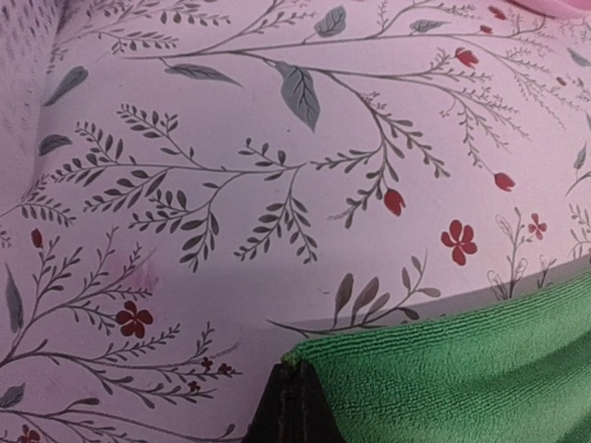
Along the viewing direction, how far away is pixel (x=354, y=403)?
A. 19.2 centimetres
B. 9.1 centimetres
B
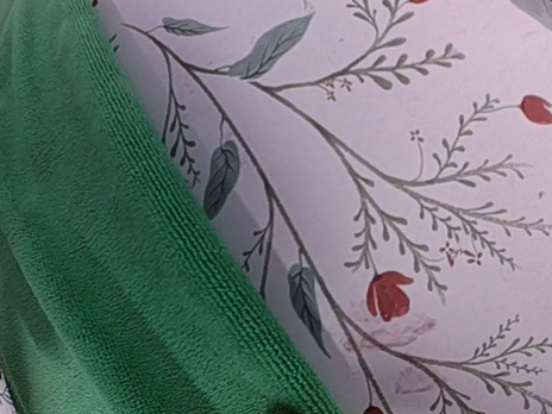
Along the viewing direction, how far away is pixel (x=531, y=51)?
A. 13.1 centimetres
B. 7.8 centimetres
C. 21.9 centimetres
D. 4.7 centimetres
B
